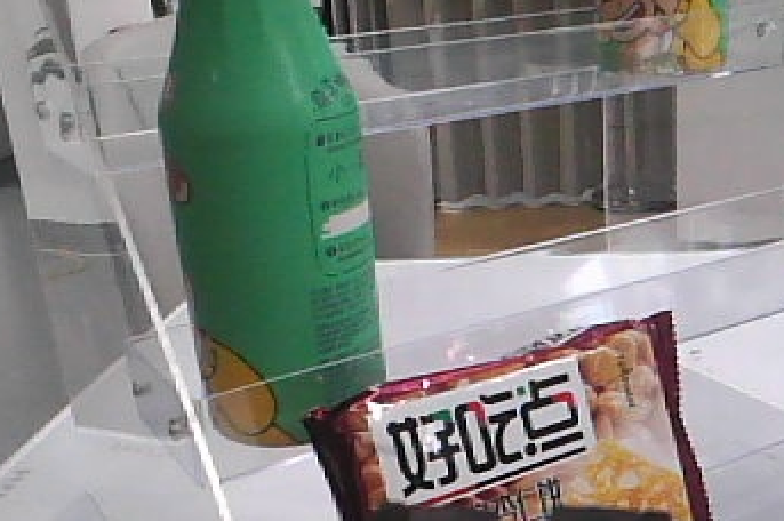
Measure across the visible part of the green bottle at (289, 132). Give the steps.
Real span ~ 6.4 cm
Opposite edges: (162, 148), (360, 124)
Apparent span = sqrt((360 - 162)**2 + (148 - 124)**2) = 199 px
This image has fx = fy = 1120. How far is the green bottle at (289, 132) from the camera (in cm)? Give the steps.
Distance = focal length * real span / apparent span = 1120 * 6.4 / 199 = 36.0 cm
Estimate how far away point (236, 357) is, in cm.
37.9
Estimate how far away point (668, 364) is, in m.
0.417
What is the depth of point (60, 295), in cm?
53.4
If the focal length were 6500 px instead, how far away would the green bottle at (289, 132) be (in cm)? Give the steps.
Distance = focal length * real span / apparent span = 6500 * 6.4 / 199 = 209.0 cm
